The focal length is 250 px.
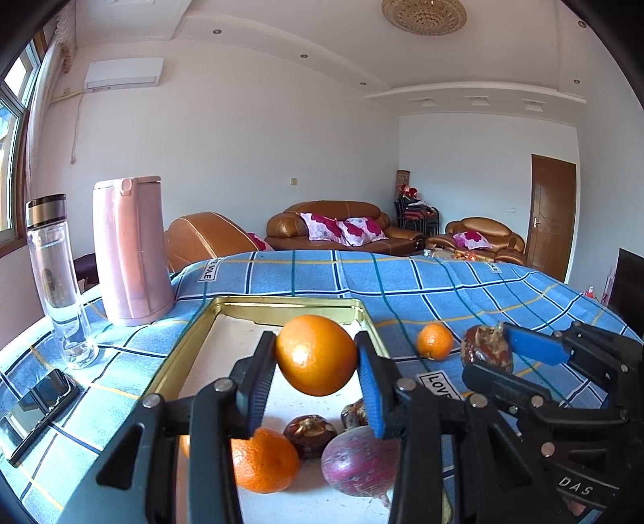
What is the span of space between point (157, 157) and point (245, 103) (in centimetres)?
113.2

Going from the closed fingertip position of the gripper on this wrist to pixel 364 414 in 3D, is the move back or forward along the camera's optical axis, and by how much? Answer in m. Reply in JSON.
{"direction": "forward", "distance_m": 0.027}

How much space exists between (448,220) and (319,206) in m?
2.441

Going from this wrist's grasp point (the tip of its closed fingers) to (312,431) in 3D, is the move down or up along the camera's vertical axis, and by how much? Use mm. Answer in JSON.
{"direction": "down", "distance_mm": 76}

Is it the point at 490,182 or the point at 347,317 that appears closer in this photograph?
the point at 347,317

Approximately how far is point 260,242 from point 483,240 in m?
2.951

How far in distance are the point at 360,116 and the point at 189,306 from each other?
4034mm

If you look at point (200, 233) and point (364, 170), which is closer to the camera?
point (200, 233)

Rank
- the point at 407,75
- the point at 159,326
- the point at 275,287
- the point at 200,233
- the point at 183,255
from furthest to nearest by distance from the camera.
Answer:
1. the point at 407,75
2. the point at 183,255
3. the point at 200,233
4. the point at 275,287
5. the point at 159,326

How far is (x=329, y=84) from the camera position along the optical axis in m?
2.754

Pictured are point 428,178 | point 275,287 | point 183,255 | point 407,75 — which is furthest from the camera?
point 428,178

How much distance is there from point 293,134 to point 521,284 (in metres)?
2.946

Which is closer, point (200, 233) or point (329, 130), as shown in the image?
point (200, 233)

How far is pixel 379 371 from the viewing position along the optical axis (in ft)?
0.278

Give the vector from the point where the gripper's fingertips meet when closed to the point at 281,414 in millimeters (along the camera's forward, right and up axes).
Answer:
(58, -29, -86)

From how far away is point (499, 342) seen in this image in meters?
0.110

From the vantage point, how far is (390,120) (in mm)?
3798

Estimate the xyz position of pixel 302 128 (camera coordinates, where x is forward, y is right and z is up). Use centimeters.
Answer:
(271.8, -16.2, 186.0)

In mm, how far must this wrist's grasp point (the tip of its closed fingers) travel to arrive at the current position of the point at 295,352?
33

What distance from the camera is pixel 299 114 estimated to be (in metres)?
2.630

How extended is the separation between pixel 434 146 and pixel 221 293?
4670 millimetres

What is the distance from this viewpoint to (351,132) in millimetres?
3261

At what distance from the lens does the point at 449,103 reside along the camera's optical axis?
2.927 meters

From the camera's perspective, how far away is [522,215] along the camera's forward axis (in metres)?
2.835

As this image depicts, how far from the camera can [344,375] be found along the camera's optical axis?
0.098 metres

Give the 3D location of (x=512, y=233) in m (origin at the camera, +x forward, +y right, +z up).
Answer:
(2.826, 3.031, 0.637)

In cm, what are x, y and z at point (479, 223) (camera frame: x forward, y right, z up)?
(315.1, 255.4, 80.9)
